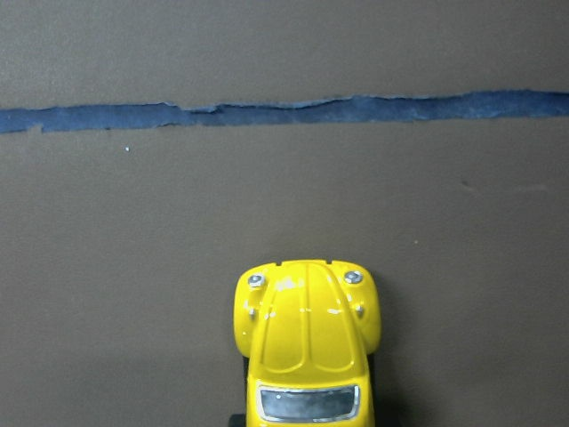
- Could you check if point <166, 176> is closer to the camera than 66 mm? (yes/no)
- no
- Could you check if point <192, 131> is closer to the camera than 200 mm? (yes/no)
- yes
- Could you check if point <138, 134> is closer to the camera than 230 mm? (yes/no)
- yes
